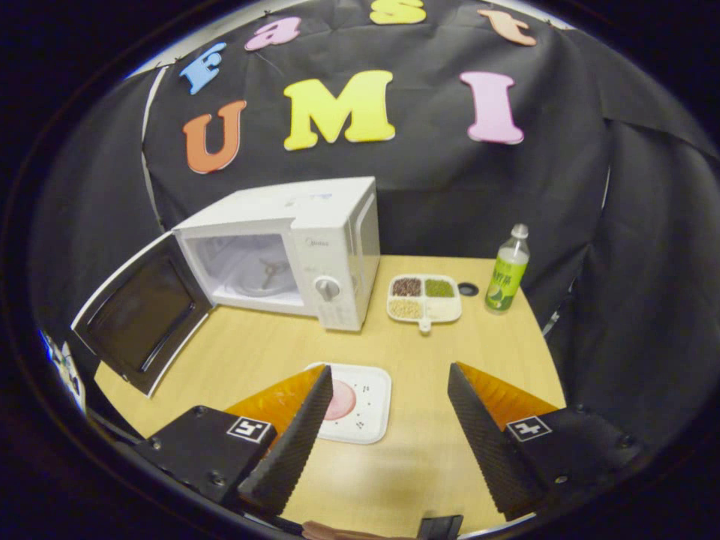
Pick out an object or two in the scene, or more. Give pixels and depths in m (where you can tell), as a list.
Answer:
- green bottle (506, 271): 0.369 m
- small dark cap (468, 289): 0.524 m
- worktop (418, 465)
- divided snack tray (423, 298): 0.507 m

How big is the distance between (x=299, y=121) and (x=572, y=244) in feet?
3.12

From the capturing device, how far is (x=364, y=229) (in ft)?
1.43

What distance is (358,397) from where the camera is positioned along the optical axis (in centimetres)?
31.6

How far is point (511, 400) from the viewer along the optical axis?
0.264 ft

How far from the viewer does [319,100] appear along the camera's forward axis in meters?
0.52

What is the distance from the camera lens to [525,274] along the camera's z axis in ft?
2.13

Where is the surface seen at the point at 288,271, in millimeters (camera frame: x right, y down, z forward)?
(-180, 5, 582)

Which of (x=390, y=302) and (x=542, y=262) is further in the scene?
(x=542, y=262)

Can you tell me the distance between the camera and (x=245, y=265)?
2.050ft

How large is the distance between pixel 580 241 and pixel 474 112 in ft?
1.80

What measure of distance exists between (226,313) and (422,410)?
0.51 m

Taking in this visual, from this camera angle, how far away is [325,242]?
0.33m

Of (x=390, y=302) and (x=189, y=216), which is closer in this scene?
(x=390, y=302)

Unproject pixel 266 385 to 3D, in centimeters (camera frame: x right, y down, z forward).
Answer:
(-17.0, 22.8, 35.3)

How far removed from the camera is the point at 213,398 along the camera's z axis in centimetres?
32.0

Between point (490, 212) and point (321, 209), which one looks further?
point (490, 212)

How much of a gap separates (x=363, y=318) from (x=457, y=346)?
0.19 metres
